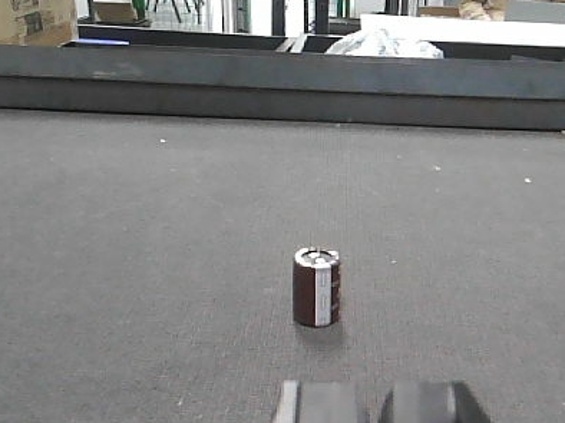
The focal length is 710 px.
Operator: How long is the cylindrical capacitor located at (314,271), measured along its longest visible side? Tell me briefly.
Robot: Measured end to end, the cylindrical capacitor located at (314,271) is approximately 47 mm.
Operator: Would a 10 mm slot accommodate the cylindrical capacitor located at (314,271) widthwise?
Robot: no
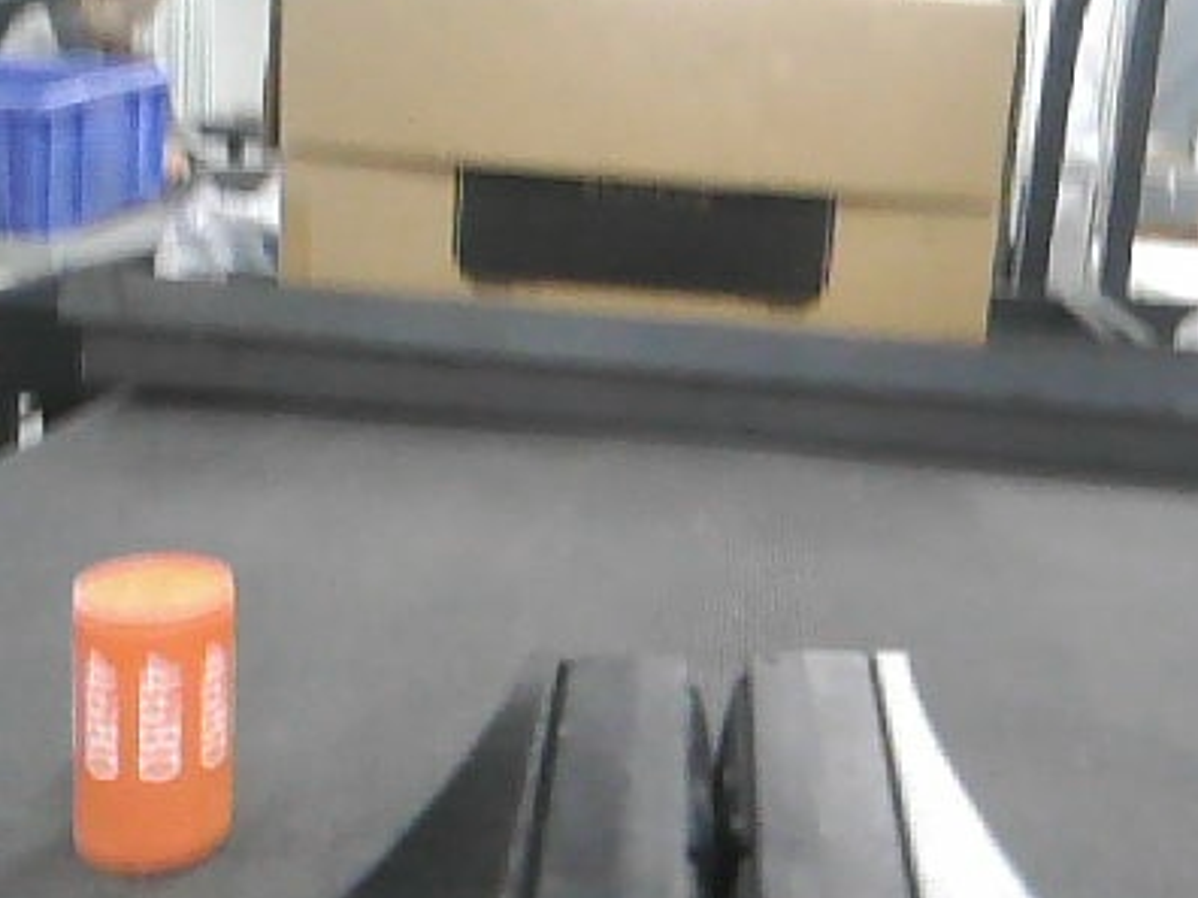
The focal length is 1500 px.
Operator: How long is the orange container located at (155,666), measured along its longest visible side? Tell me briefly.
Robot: Measured end to end, the orange container located at (155,666) is approximately 92 mm.
